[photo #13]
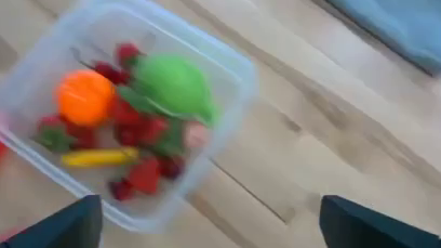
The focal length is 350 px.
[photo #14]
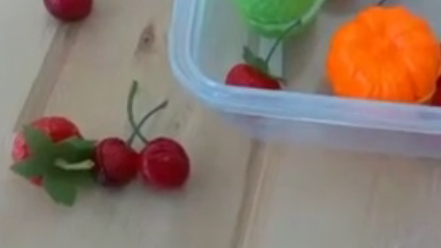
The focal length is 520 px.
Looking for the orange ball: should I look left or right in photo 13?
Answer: Left.
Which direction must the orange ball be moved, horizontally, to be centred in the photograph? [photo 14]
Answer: Left.
